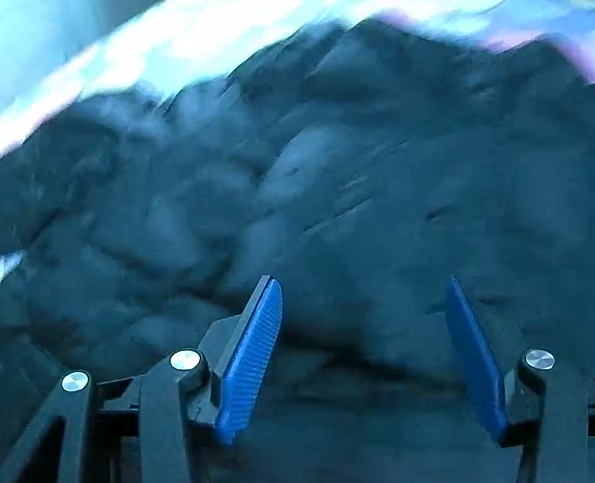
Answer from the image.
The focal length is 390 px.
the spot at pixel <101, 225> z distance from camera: 22 cm
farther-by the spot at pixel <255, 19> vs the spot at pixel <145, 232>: 25 cm
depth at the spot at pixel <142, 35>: 52 cm
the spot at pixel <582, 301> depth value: 14 cm
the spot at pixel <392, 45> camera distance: 26 cm
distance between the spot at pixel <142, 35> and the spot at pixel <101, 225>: 45 cm
